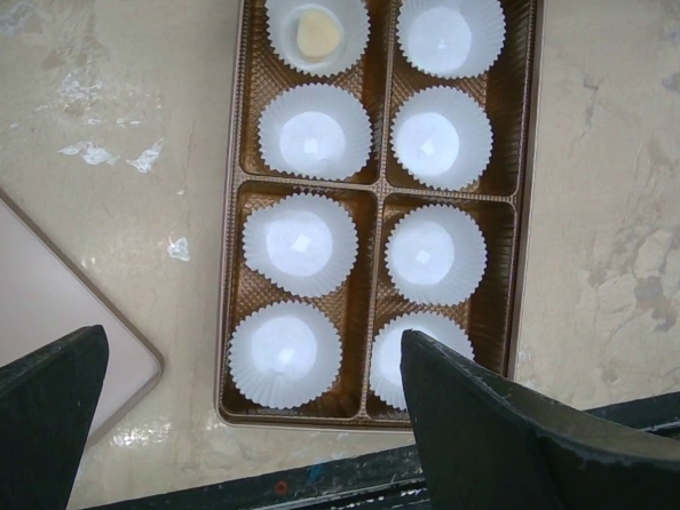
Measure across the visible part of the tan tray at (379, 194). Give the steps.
True span ≈ 20.1 cm
Edges: (226, 192), (526, 211)
Span in pixels = √((526 - 226)² + (211 - 192)²) = 301 px
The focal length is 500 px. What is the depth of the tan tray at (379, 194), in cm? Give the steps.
Depth = focal length × true span / span in pixels = 500 × 20.1 / 301 = 33.4 cm
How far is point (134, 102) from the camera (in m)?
0.359
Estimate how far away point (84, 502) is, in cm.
36.7
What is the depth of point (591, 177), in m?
0.387
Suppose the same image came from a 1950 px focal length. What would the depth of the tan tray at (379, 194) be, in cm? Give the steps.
Depth = focal length × true span / span in pixels = 1950 × 20.1 / 301 = 130.2 cm
